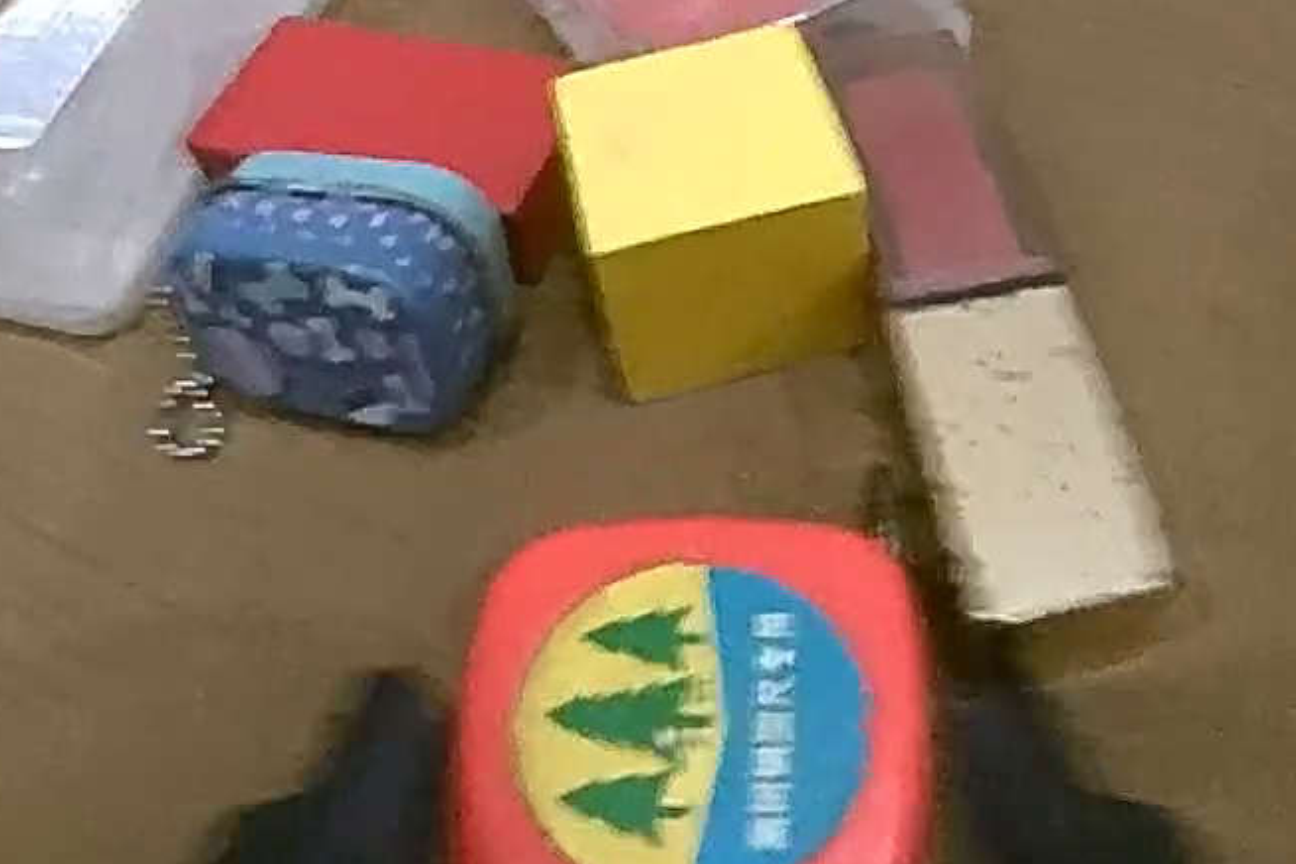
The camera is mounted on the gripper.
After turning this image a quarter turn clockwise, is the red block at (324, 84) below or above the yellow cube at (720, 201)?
Above.
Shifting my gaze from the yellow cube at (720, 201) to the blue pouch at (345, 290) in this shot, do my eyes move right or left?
Left.
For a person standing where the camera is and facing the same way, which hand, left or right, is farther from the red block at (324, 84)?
Right.
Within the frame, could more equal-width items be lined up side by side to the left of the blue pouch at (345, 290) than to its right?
No.
